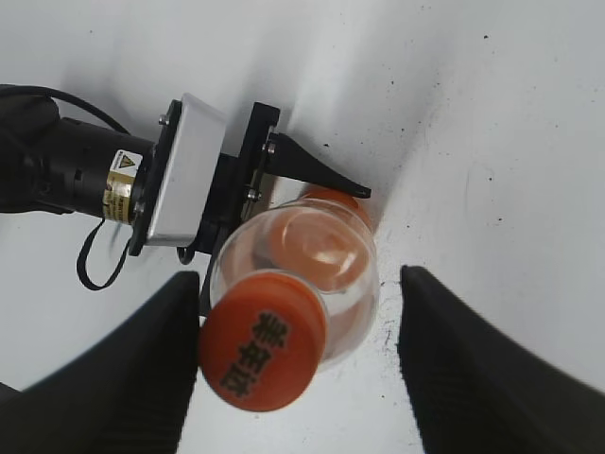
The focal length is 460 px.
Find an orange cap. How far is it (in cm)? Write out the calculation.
Pixel: (263, 335)
Endpoints: (227, 401), (299, 281)
Size in pixels = √((299 - 227)² + (401 - 281)²) = 140 px
Real size ≈ 3.2 cm
Depth = focal length × real size / size in pixels = 460 × 3.2 / 140 = 10.5 cm
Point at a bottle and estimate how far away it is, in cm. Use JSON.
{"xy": [295, 288], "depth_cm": 11.4}
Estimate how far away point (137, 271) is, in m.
0.369
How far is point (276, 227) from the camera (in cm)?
16.1
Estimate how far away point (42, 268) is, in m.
0.382
